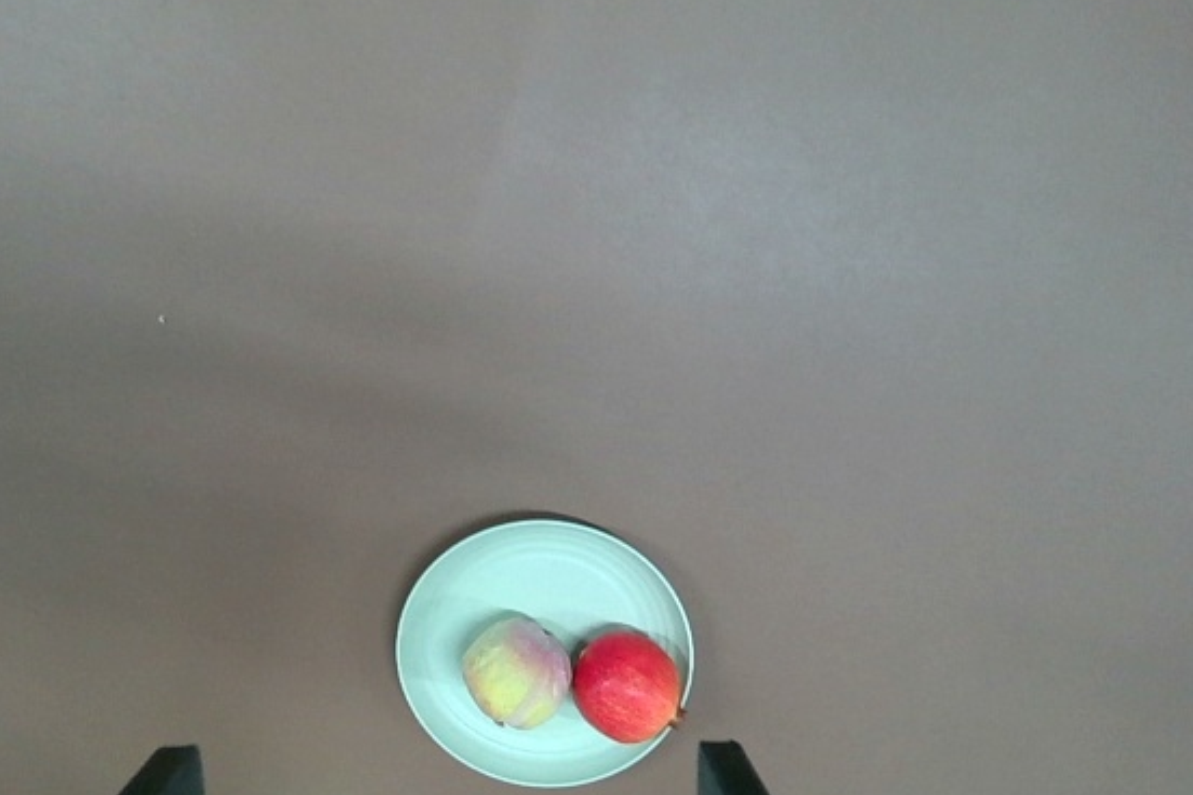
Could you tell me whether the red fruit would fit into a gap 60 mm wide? No.
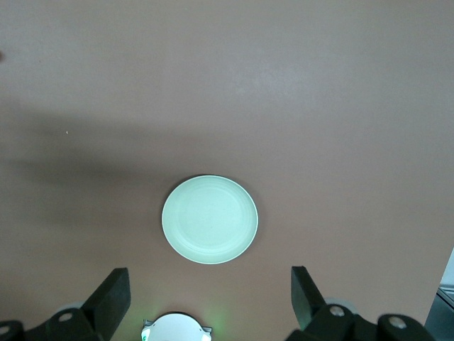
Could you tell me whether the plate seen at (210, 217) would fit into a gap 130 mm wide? No.
